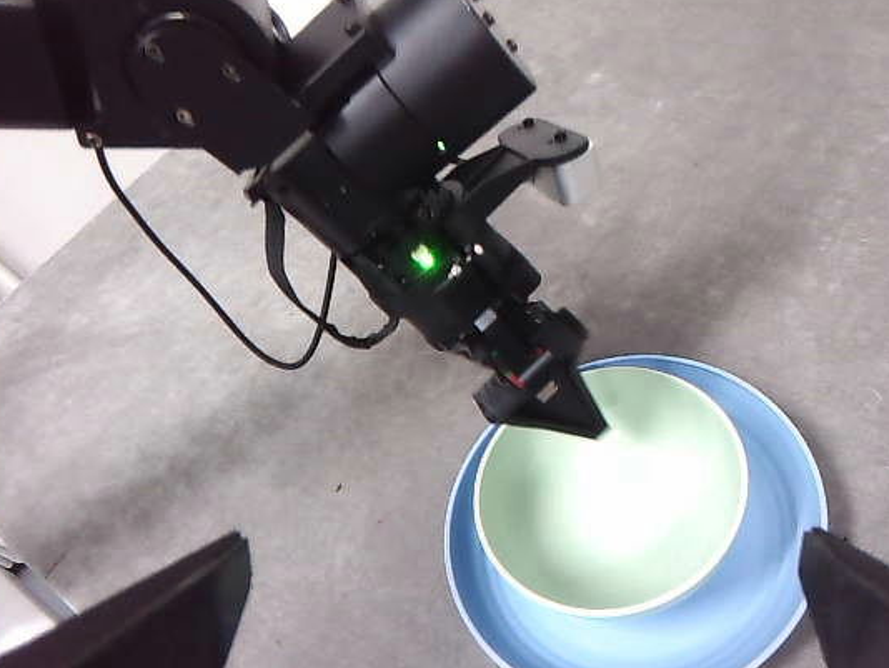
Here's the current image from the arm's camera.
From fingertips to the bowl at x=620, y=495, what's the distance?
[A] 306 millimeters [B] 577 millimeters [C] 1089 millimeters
[A]
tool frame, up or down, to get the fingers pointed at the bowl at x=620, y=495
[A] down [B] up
[A]
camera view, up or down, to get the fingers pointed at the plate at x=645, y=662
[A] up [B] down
[B]
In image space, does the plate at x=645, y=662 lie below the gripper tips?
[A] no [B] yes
[B]
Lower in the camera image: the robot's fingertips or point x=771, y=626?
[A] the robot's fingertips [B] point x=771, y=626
[B]
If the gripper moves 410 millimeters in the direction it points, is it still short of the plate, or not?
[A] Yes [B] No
[B]
